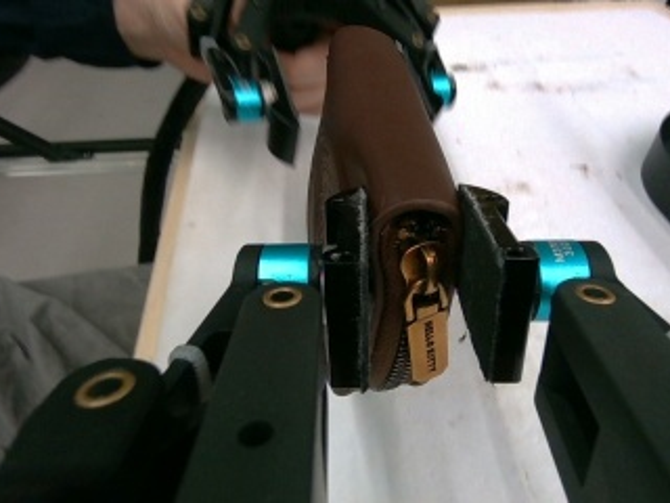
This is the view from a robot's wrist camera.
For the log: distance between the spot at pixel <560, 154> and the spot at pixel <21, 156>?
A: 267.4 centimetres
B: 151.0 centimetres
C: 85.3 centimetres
B
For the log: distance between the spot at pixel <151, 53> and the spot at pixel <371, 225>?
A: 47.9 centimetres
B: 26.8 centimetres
B
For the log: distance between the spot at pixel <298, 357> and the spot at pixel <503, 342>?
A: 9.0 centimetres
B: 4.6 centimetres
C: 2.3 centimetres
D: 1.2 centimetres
B
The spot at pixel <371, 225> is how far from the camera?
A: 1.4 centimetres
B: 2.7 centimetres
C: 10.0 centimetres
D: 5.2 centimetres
C
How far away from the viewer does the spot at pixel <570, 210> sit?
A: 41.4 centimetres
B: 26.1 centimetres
B
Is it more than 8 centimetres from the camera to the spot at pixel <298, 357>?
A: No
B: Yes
A
